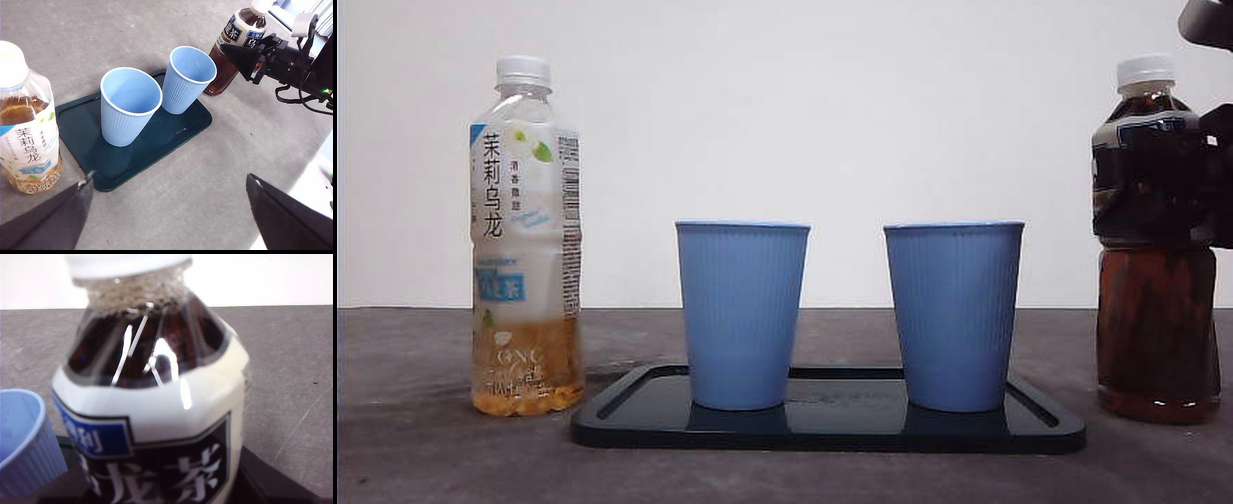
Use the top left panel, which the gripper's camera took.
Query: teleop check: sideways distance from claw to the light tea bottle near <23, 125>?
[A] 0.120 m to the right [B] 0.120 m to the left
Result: [B]
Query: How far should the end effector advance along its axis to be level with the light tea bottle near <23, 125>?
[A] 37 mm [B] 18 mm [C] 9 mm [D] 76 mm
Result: [D]
